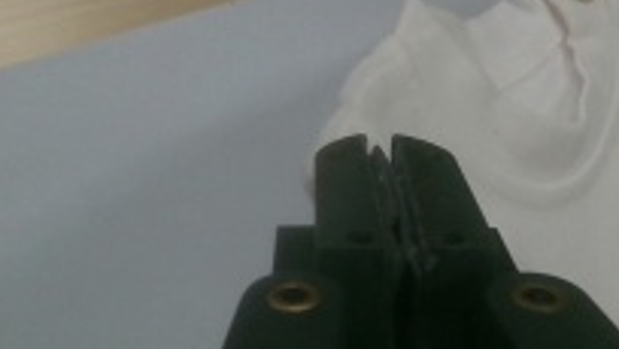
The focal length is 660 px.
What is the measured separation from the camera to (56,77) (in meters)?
0.248

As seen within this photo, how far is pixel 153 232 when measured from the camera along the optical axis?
207 mm

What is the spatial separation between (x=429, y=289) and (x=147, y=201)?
15.1 centimetres

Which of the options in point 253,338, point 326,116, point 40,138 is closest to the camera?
point 253,338

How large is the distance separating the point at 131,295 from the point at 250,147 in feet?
0.241

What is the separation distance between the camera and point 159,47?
0.898 feet

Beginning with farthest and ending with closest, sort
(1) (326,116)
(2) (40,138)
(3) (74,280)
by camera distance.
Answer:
(1) (326,116)
(2) (40,138)
(3) (74,280)

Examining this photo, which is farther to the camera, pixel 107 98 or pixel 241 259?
pixel 107 98

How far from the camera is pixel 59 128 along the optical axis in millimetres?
230

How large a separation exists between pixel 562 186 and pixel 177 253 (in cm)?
14.0

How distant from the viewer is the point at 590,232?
239 mm

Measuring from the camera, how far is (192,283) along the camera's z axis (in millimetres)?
197

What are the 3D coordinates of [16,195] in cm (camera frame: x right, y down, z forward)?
(-9.2, 0.7, 20.8)

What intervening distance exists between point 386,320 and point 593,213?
0.186 meters

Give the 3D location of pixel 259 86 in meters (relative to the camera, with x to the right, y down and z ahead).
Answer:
(-0.020, -0.036, 0.266)

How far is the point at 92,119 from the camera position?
9.31 inches

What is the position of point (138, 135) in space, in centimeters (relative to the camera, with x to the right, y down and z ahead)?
(-6.1, -1.4, 23.4)

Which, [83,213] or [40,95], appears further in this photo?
[40,95]

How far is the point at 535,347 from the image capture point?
2.55 inches

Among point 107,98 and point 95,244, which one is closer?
point 95,244

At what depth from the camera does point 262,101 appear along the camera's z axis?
259 mm

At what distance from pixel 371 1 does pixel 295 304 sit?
28.2 centimetres

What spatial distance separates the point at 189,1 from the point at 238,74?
0.305 feet
